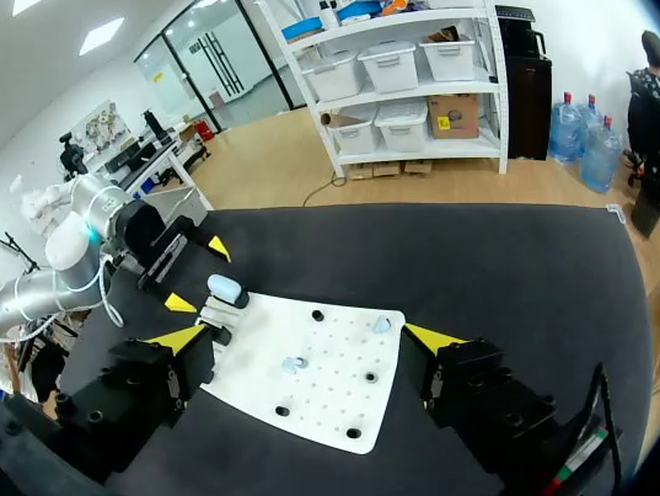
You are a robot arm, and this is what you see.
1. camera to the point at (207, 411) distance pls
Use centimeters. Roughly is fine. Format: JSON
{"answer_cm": 26}
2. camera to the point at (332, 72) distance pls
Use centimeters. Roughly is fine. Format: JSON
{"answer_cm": 120}
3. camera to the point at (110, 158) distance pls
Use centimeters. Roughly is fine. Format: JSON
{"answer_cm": 299}
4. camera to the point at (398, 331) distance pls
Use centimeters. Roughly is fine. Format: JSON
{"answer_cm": 26}
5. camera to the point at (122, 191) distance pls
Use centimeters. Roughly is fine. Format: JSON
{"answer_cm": 32}
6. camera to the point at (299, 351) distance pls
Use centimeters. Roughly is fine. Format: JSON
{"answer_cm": 28}
